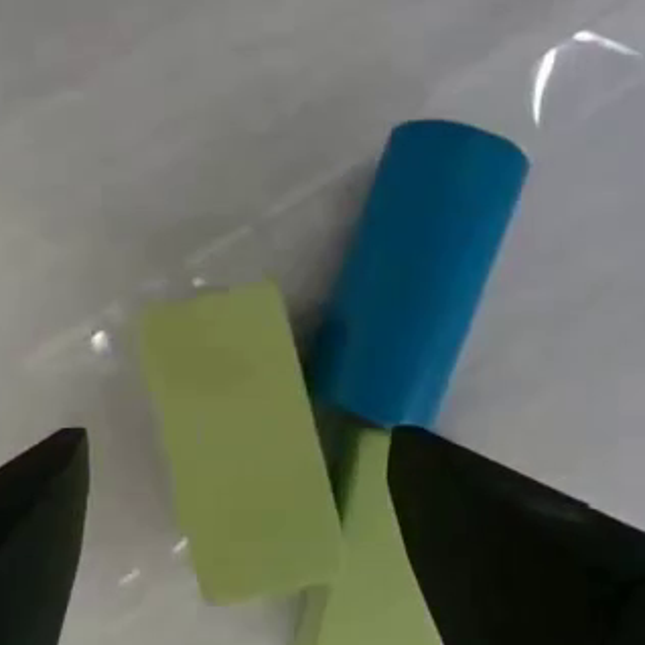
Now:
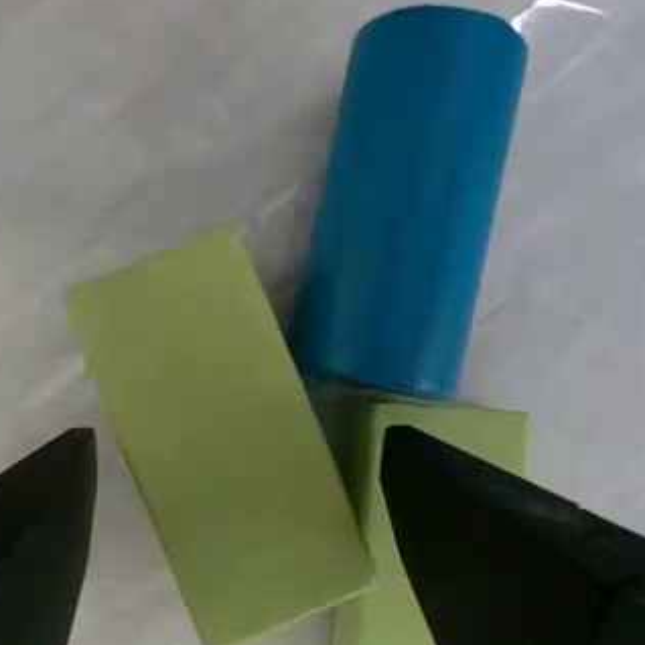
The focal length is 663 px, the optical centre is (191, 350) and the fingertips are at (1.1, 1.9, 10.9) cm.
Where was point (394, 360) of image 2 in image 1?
[386, 399]
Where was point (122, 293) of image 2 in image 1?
[176, 325]
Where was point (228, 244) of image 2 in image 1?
[268, 294]
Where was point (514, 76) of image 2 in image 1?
[513, 185]
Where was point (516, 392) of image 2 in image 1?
[481, 431]
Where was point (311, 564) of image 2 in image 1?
[298, 550]
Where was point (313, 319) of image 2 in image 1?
[327, 358]
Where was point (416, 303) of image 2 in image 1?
[410, 357]
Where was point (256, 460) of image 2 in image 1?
[266, 465]
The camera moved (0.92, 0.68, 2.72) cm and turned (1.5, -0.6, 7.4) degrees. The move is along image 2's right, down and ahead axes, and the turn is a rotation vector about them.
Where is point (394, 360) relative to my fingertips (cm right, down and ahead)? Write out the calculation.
Match in image 1: (386, 399)
Lens distortion: small
Without the rotation = (386, 399) rotated by (-1.5, 0.6, -7.4) degrees = (400, 390)
Shift in y = 390 - 360 = 30 px
Pixels from centre = 390 - 350 = 40 px
Depth = (focal length * move down - pixels from centre * move ahead) / shift = (663 * 0.68 - 40 * 2.72) / 30 = (450.84 - 108.8) / 30 = 342.04 / 30 = 11.4 cm
Right of the camera = (x - centre x) * depth / focal length = (394 - 191) * 11.4 / 663 = 3.5 cm
Down from the camera = (y - centre y) * depth / focal length = (360 - 350) * 11.4 / 663 = 0.2 cm
From the fingertips = (right, down, depth) - fingertips = (3.5, 0.2, 11.4) - (1.1, 1.9, 10.9) = (2.4, -1.7, 0.5) cm
Would the fingertips close on that exact spot? maybe
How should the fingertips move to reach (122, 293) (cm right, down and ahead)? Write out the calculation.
Match in image 1: (176, 325)
Lens distortion: small
Without the rotation = (176, 325) rotated by (-1.5, 0.6, -7.4) degrees = (181, 344)
Shift in x = 181 - 122 = 59 px
Pixels from centre = 181 - 191 = -10 px
Depth = (focal length * move right - pixels from centre * move ahead) / shift = (663 * 0.92 - (-10) * 2.72) / 59 = (609.96 - (-27.2)) / 59 = 637.16 / 59 = 10.8 cm
Right of the camera = (x - centre x) * depth / focal length = (122 - 191) * 10.8 / 663 = -1.1 cm
Down from the camera = (y - centre y) * depth / focal length = (293 - 350) * 10.8 / 663 = -0.9 cm
From the fingertips = (right, down, depth) - fingertips = (-1.1, -0.9, 10.8) - (1.1, 1.9, 10.9) = (-2.2, -2.8, -0.1) cm
Would the fingertips close on that exact spot? no
